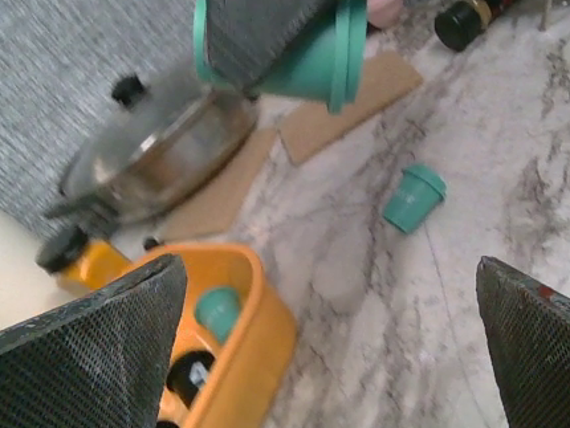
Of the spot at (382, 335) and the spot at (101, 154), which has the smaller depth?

The spot at (382, 335)

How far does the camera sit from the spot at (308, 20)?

Around 11.9 cm

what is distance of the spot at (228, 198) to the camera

Around 53.8 cm

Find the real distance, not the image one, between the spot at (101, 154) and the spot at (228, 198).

Around 22.4 cm

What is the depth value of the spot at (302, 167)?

Around 50.8 cm

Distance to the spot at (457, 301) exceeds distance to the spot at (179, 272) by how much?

Around 15.1 cm

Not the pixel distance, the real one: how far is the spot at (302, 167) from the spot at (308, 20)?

Around 39.0 cm

